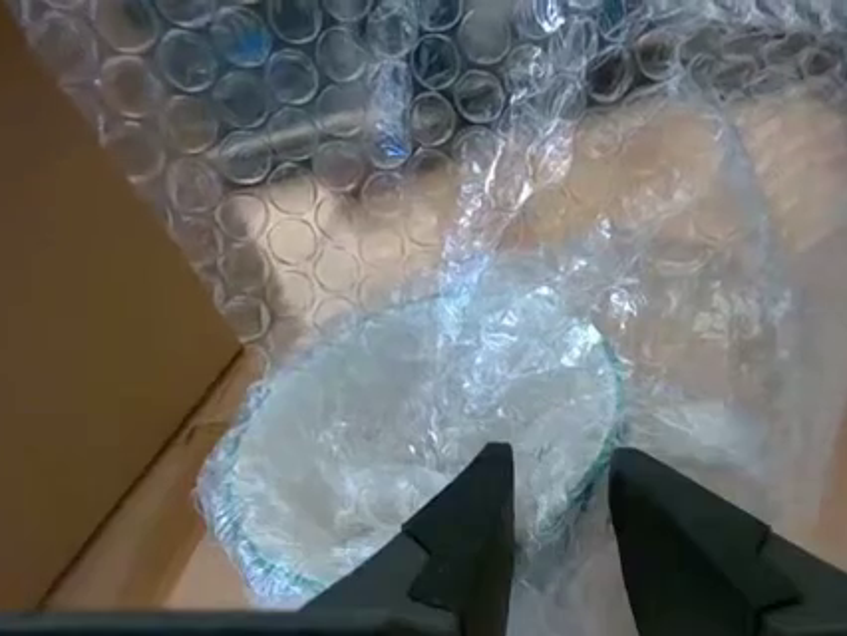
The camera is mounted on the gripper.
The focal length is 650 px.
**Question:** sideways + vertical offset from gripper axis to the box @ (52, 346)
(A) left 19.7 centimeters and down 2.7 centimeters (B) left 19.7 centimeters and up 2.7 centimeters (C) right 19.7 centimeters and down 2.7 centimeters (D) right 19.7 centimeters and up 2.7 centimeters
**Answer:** (A)

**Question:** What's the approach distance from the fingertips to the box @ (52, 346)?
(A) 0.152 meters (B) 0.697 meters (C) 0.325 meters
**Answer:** (A)

